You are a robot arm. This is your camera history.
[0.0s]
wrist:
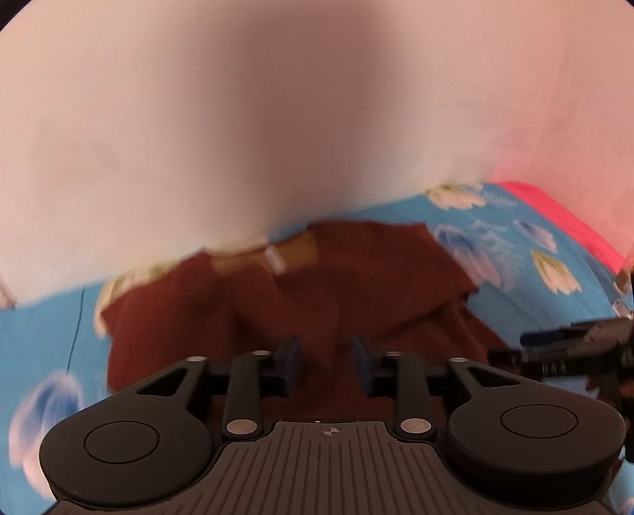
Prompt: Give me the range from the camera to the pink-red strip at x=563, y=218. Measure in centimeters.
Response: around 66.3 cm

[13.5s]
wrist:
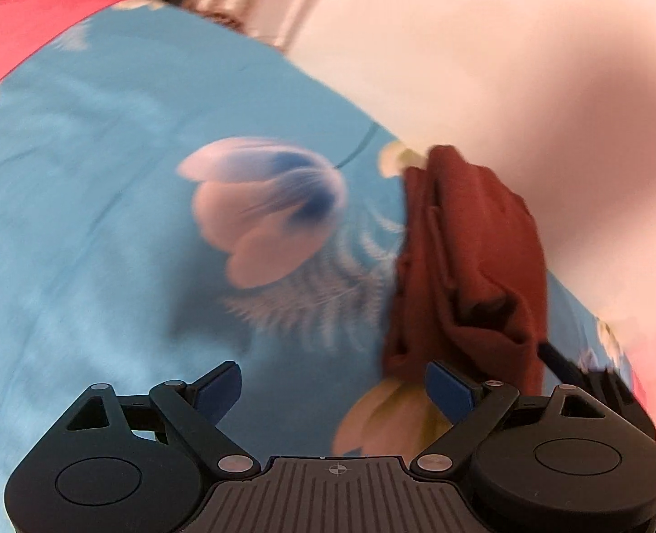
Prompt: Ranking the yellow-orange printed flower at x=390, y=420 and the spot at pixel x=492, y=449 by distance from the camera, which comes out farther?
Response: the yellow-orange printed flower at x=390, y=420

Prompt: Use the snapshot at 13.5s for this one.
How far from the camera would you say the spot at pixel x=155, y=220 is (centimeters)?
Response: around 20.2 cm

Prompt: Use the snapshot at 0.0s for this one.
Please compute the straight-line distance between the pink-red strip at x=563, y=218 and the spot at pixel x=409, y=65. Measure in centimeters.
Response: around 65.8 cm

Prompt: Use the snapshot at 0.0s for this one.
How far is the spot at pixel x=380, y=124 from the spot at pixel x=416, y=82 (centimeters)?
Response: around 9.9 cm

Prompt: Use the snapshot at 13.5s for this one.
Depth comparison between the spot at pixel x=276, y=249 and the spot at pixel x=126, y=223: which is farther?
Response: the spot at pixel x=276, y=249

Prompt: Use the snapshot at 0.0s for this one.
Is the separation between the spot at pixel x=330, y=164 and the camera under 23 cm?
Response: nope

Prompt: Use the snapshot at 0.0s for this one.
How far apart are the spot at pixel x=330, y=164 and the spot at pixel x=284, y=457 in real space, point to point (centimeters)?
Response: around 43.0 cm

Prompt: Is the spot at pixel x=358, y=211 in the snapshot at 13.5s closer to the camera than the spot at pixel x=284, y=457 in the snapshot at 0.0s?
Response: nope

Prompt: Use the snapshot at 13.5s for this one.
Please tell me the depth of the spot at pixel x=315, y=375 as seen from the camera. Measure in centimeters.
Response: around 21.9 cm

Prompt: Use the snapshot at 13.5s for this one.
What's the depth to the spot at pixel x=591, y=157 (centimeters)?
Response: around 34.3 cm

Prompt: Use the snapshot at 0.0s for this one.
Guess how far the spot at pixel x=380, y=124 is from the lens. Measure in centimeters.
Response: around 42.9 cm

